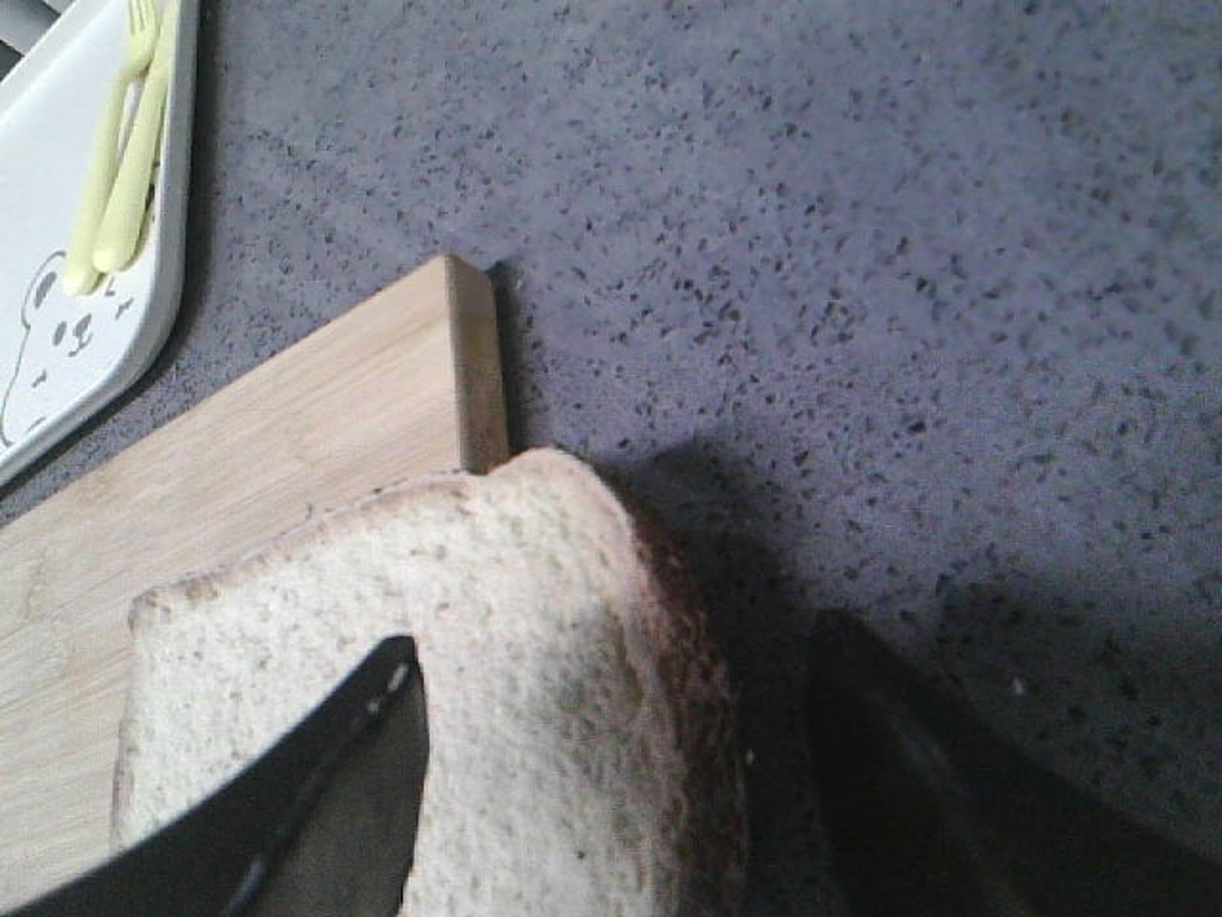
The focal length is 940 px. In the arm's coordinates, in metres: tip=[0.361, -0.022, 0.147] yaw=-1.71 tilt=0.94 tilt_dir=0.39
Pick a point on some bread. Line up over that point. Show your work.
Bread: pixel (583, 784)
Spot straight below the gripper: (697, 708)
Error right in the image ≈ -0.018 m
Error up in the image ≈ -0.009 m
Image right, in the arm's axes = (cos(yaw), sin(yaw)) = (cos(-1.71), sin(-1.71)) = (-0.139, -0.990)
Image up, in the arm's axes = (-sin(yaw), cos(yaw)) = (0.990, -0.139)
Move = error right × image right + error up × image up = -0.018 × (-0.139, -0.990) + (-0.009) × (0.990, -0.139) = (-0.006, 0.019) m
Goal = tip + move = (0.361, -0.022) + (-0.006, 0.019) = (0.355, -0.003) m
Distance to move = √((-0.006)² + 0.019²) = 0.01992 m
Lined up before the move (within 0.02 m)? 0.01992 < 0.02, so yes
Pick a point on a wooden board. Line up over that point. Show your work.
Wooden board: pixel (388, 396)
Spot straight below the gripper: (697, 708)
Error right in the image ≈ -0.085 m
Error up in the image ≈ 0.078 m
Image right, in the arm's axes = (cos(yaw), sin(yaw)) = (cos(-1.71), sin(-1.71)) = (-0.139, -0.990)
Image up, in the arm's axes = (-sin(yaw), cos(yaw)) = (0.990, -0.139)
Move = error right × image right + error up × image up = -0.085 × (-0.139, -0.990) + 0.078 × (0.990, -0.139) = (0.089, 0.073) m
Goal = tip + move = (0.361, -0.022) + (0.089, 0.073) = (0.450, 0.051) m
Distance to move = √(0.089² + 0.073²) = 0.115 m
Lined up before the move (within 0.02 m)? 0.115 ≥ 0.02, so no
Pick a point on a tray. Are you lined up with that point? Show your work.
Tray: pixel (73, 352)
Spot straight below the gripper: (697, 708)
Error right in the image ≈ -0.277 m
Error up in the image ≈ 0.157 m
Image right, in the arm's axes = (cos(yaw), sin(yaw)) = (cos(-1.71), sin(-1.71)) = (-0.139, -0.990)
Image up, in the arm's axes = (-sin(yaw), cos(yaw)) = (0.990, -0.139)
Move = error right × image right + error up × image up = -0.277 × (-0.139, -0.990) + 0.157 × (0.990, -0.139) = (0.194, 0.252) m
Goal = tip + move = (0.361, -0.022) + (0.194, 0.252) = (0.555, 0.230) m
Distance to move = √(0.194² + 0.252²) = 0.318 m
Lined up (within 0.02 m)? 0.318 ≥ 0.02, so no
